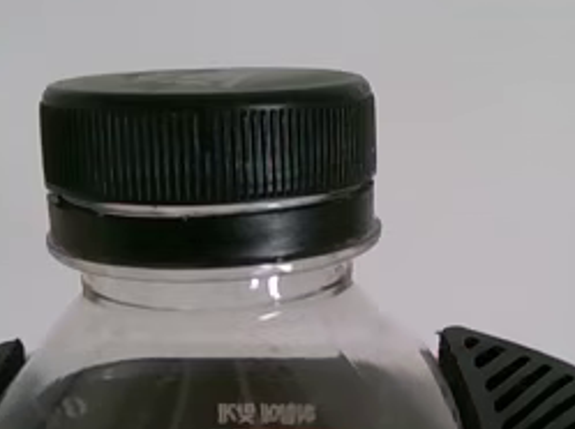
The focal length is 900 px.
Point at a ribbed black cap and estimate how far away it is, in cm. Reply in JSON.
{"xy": [220, 164], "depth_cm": 9.1}
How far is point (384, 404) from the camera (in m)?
0.098
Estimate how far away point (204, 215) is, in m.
0.092
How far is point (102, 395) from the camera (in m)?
0.096
